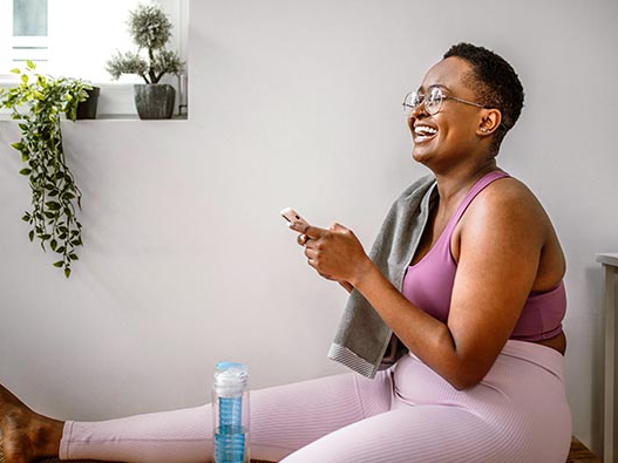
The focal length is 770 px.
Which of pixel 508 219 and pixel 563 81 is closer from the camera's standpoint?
pixel 508 219

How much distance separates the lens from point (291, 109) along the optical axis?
1986mm

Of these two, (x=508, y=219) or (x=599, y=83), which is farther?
(x=599, y=83)

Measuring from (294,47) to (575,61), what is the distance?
0.73m

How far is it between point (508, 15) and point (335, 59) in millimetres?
463

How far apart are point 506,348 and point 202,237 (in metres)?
0.90

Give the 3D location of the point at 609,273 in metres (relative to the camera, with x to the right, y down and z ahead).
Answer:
(0.76, 0.11, 1.91)

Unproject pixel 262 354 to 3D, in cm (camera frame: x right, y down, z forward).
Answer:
(-12, 32, 202)

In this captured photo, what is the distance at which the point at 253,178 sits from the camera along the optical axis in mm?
1996

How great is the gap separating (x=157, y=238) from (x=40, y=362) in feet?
1.47

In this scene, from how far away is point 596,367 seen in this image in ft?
6.59

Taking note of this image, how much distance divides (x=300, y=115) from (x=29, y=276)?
32.1 inches

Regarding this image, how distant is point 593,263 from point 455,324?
85cm

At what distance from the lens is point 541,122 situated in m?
1.98

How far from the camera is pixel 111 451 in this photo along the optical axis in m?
1.64

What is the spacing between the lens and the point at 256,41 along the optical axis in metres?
1.98

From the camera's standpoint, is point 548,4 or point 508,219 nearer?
point 508,219

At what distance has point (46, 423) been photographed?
1.71 m

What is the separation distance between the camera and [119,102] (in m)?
2.07

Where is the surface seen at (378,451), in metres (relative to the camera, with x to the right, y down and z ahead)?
(0.11, 0.36, 1.25)

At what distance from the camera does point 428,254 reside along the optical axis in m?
1.51
